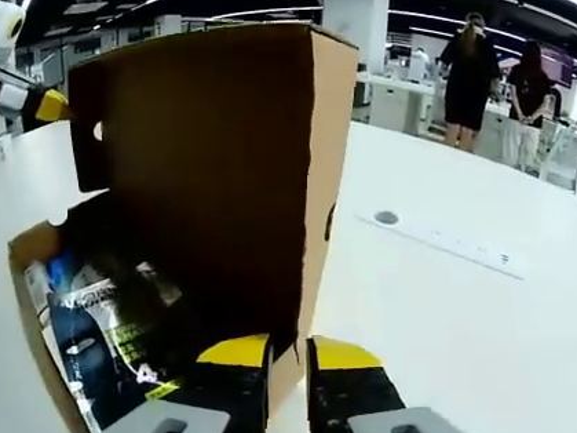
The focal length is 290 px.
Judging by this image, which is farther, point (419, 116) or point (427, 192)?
point (419, 116)

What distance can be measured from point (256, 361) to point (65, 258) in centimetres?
31.2

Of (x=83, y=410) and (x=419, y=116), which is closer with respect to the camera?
(x=83, y=410)

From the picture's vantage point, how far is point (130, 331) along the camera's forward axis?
0.18 metres

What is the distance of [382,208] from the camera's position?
1.592 feet

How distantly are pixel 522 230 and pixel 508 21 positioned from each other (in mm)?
6518

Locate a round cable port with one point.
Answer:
[387, 218]

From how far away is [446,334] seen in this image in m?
0.26

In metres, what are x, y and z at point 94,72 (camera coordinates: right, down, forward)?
(-0.201, -0.145, 0.223)

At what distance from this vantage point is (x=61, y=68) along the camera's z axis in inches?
166.35

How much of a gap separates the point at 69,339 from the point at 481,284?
1.486ft

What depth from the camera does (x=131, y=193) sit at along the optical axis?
0.27 m

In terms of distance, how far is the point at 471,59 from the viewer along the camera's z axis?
192.5cm

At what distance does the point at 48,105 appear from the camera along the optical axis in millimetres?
205

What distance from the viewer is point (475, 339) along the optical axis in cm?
25.0

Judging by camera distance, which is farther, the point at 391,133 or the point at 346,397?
the point at 391,133

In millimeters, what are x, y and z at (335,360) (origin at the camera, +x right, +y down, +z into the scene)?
(16, 49, 90)

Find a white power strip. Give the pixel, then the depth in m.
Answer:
(442, 244), 0.400 m

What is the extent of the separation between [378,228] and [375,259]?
3.06 inches
